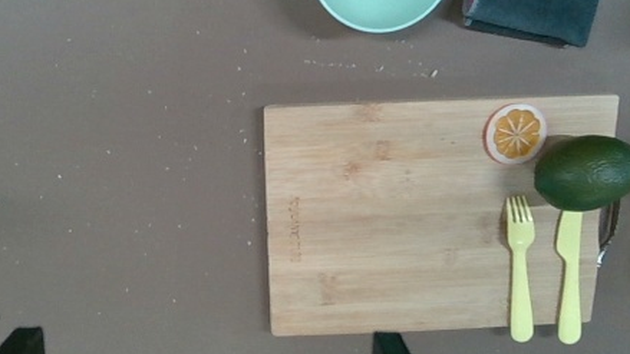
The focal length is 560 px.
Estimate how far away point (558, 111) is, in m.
0.51
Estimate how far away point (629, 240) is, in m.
0.56
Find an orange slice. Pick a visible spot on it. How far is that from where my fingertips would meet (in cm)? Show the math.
Where the fingertips would meet: at (213, 344), depth ~ 16.4 cm
Orange slice: at (515, 129), depth ~ 51.0 cm
Forward = object depth - fingertip depth = 51.0 - 16.4 = 34.6 cm
Right of the fingertips ~ 25.6 cm
Down from the fingertips ~ -7.2 cm
Distance = sqrt(forward**2 + right**2 + down**2) = sqrt(34.6**2 + 25.6**2 + (-7.2)**2) = 43.6 cm
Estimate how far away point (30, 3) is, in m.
0.50
